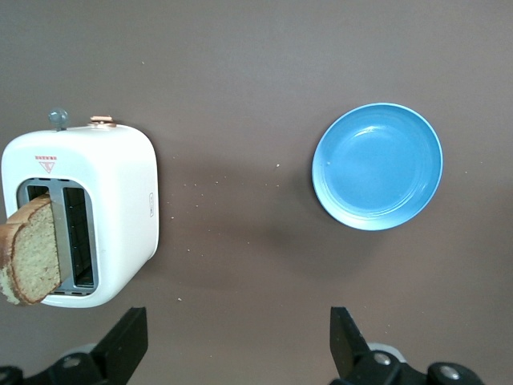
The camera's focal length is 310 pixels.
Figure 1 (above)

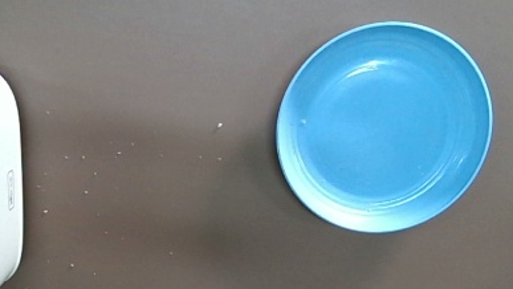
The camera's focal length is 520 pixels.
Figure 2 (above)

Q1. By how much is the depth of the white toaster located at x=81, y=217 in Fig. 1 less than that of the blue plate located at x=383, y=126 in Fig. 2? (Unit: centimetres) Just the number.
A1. 11.0

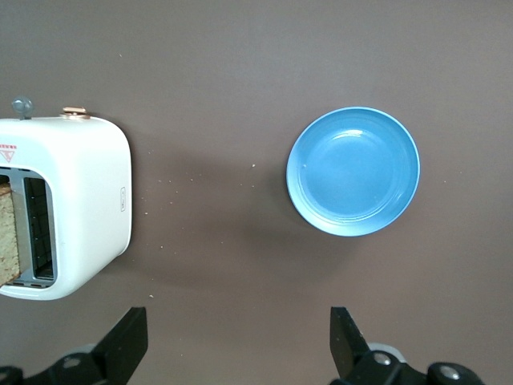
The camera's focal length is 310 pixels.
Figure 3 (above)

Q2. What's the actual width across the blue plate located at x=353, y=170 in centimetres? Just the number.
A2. 19.8

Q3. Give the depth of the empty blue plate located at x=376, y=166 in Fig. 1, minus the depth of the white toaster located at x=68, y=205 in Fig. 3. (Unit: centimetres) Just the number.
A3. 13.7

